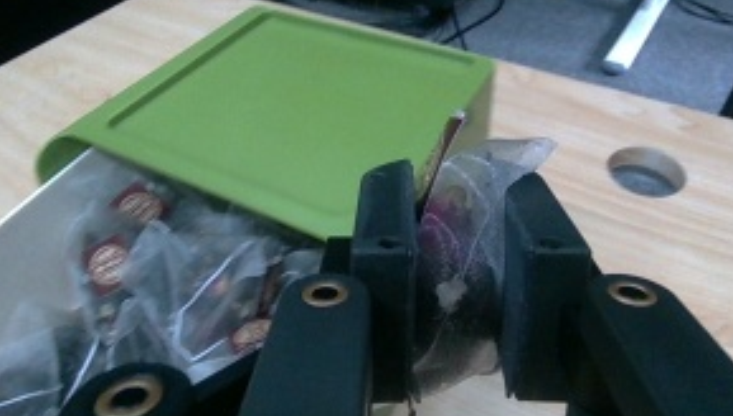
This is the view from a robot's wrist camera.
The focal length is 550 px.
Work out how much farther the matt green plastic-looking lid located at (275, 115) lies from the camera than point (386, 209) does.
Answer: The matt green plastic-looking lid located at (275, 115) sits 5.5 inches further back.
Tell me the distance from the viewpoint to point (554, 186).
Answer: Its depth is about 14.1 inches.
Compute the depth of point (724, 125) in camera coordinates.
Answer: It's about 15.2 inches away.
